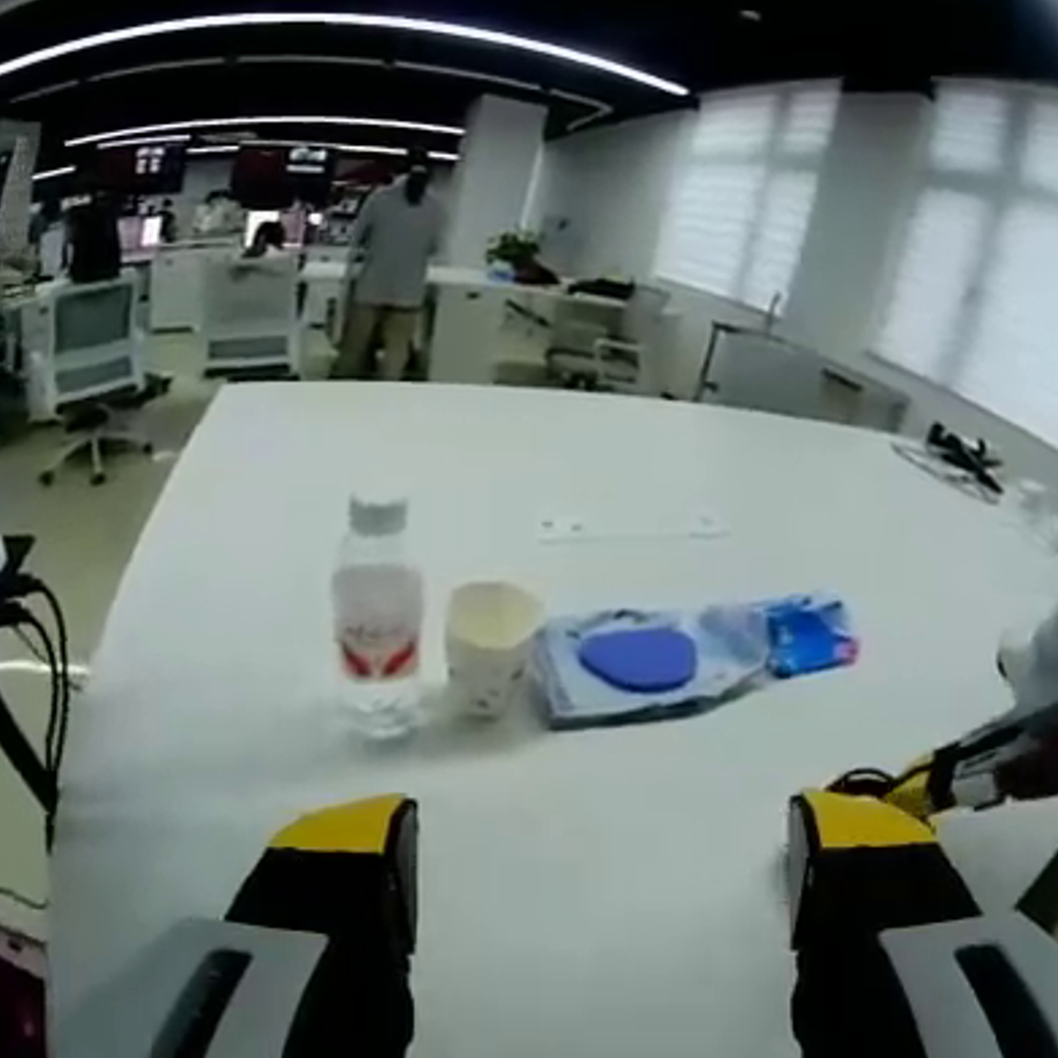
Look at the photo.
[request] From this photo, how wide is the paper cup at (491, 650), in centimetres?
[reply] about 5.8cm
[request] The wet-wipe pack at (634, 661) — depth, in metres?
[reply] about 0.486m
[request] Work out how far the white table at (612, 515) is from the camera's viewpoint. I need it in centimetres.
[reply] about 74.5cm
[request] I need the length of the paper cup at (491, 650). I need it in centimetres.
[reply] about 9.7cm
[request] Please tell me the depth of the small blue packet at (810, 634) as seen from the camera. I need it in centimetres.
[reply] about 58.1cm
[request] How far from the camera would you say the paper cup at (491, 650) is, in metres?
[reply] about 0.361m
